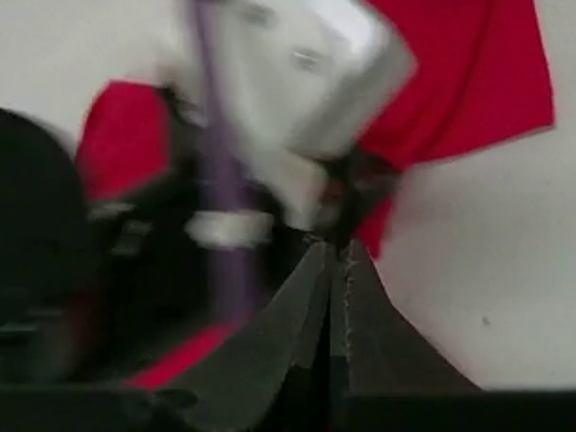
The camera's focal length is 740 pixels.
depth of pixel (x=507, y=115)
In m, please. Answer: 0.333 m
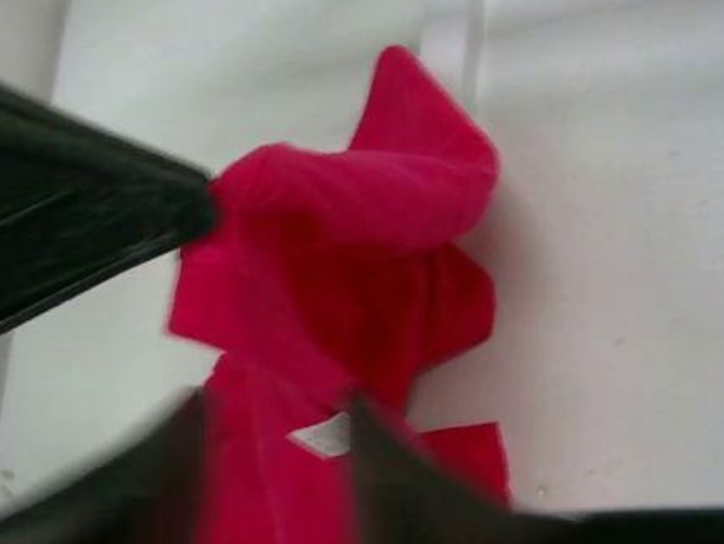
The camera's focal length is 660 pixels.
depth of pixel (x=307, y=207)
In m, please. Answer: 0.191 m
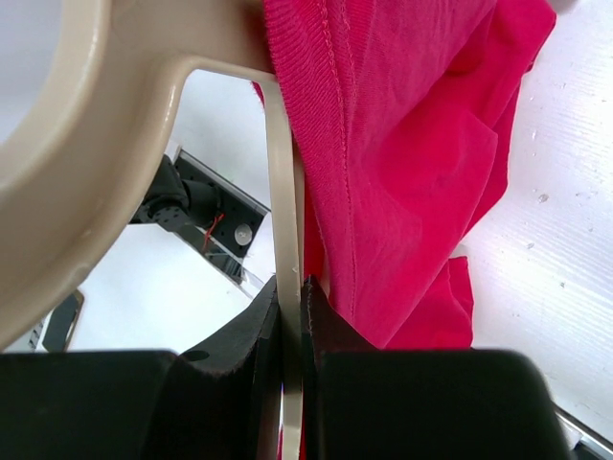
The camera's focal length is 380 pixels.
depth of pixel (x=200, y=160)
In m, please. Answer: 0.588 m
